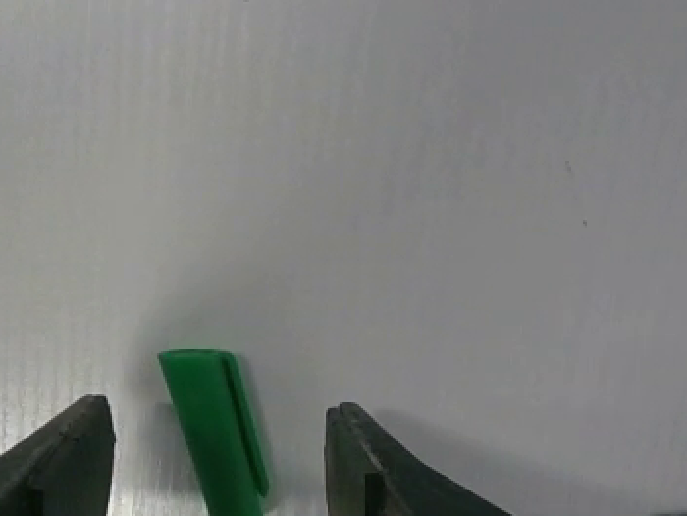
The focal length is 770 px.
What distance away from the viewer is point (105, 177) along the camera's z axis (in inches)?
5.98

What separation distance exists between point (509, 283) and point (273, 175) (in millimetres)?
51

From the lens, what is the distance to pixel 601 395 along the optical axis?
16.1cm

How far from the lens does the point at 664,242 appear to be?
6.23 inches

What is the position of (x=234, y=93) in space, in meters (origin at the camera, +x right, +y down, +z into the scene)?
(-0.021, -0.032, 0.152)

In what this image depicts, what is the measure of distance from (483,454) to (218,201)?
75mm

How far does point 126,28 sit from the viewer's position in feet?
0.490

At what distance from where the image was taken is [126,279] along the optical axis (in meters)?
0.154

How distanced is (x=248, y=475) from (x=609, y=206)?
88 mm

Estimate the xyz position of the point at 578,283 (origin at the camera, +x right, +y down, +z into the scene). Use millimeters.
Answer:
(46, 5, 158)

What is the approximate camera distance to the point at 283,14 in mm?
151

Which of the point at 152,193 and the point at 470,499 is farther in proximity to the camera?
the point at 152,193

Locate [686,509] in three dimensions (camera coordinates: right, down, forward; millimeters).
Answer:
(70, 52, 164)

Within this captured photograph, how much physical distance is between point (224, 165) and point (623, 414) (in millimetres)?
95

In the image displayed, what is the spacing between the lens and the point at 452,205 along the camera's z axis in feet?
0.511

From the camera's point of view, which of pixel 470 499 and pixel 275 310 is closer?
pixel 470 499

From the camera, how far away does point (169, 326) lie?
6.11 inches

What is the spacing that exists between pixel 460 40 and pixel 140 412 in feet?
0.320

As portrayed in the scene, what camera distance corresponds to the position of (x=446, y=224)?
6.14 inches

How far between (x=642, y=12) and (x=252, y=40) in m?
0.073

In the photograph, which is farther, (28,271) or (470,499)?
(28,271)
